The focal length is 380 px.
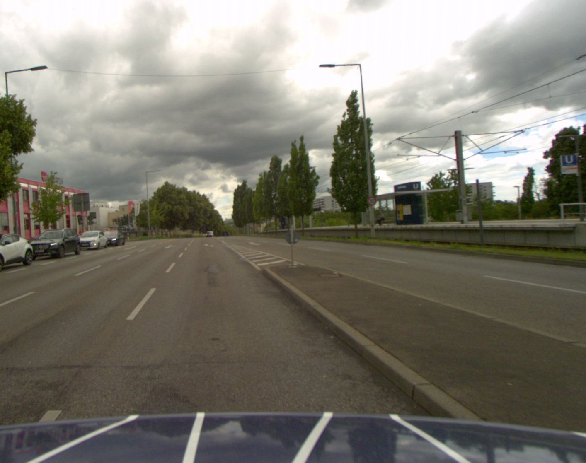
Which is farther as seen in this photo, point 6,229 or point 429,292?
point 6,229

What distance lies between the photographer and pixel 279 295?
337 inches

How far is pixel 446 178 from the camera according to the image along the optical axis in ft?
166

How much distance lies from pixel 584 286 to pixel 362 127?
20.3 m

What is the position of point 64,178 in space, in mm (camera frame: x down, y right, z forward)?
(-7680, -33126, 48636)

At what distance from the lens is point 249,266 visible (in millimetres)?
13866

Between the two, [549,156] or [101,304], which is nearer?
[101,304]

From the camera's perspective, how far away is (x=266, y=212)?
53375 millimetres

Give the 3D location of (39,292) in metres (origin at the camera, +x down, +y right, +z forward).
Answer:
(1.62, -6.58, 8.60)

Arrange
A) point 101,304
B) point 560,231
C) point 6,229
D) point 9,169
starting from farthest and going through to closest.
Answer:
point 6,229, point 560,231, point 9,169, point 101,304

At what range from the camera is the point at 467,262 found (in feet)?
47.9

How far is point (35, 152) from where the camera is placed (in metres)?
16.0

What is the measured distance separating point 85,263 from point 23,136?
6715 mm

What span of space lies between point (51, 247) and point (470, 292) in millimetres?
18226

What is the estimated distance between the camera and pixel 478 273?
478 inches

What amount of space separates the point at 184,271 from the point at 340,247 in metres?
12.1

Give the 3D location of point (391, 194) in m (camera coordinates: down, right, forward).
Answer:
(-3.05, 7.54, 33.79)

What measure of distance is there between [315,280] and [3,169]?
13.6 meters

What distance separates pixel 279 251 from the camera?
2099 centimetres

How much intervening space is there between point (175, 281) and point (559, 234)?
18.6 m

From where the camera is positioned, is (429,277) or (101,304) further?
(429,277)

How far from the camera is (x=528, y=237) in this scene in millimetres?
22621

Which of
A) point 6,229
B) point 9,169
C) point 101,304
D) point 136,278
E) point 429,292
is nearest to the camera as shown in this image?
point 101,304
